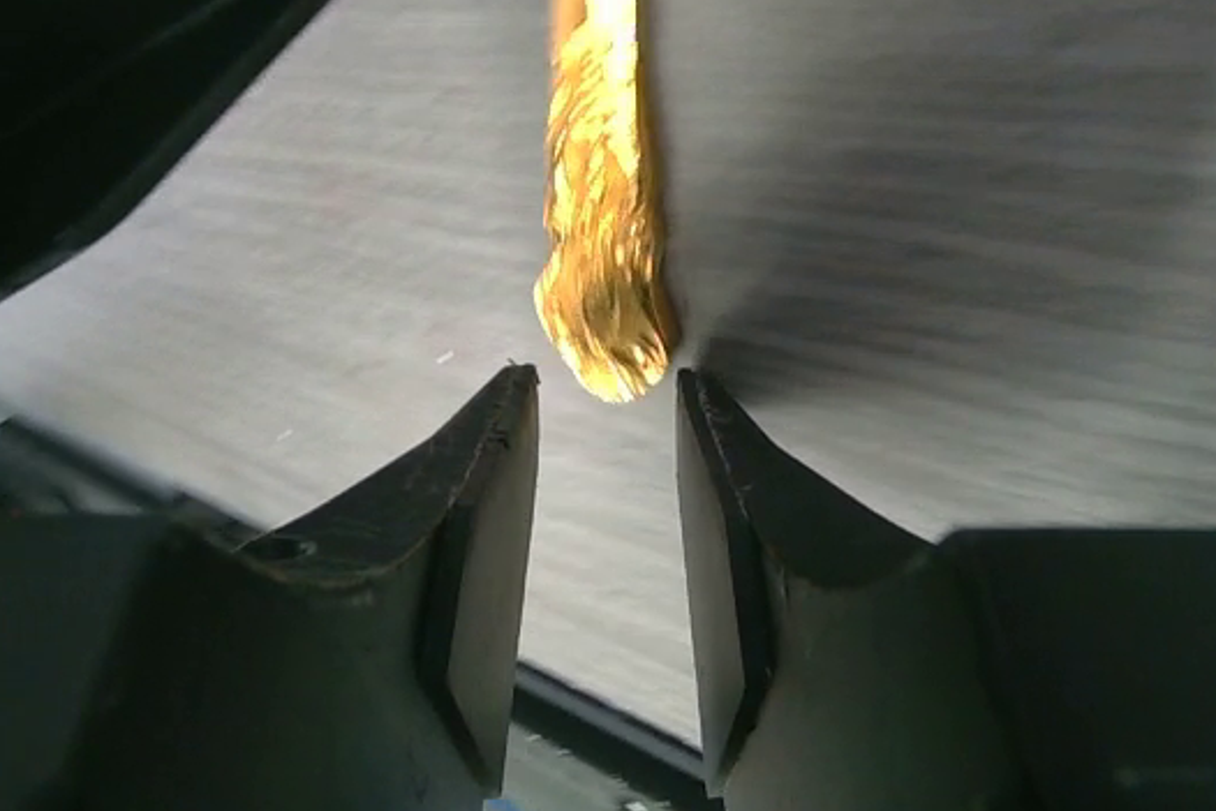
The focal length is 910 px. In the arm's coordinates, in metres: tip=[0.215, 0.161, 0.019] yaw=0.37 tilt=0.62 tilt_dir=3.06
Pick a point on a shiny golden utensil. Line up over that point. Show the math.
Shiny golden utensil: pixel (604, 306)
Spot straight below the gripper: (606, 387)
Gap right in the picture ≈ 0.000 m
Gap up in the picture ≈ 0.016 m
Picture right, in the arm's axes = (cos(yaw), sin(yaw)) = (cos(0.37), sin(0.37)) = (0.932, 0.362)
Picture up, in the arm's axes = (-sin(yaw), cos(yaw)) = (-0.362, 0.932)
Move = gap right × picture right + gap up × picture up = 0.000 × (0.932, 0.362) + 0.016 × (-0.362, 0.932) = (-0.006, 0.015) m
Target = tip + move = (0.215, 0.161) + (-0.006, 0.015) = (0.209, 0.176) m
Length of the move = √((-0.006)² + 0.015²) = 0.016 m
Lined up to begin with (within 0.02 m)? 0.016 < 0.02, so yes
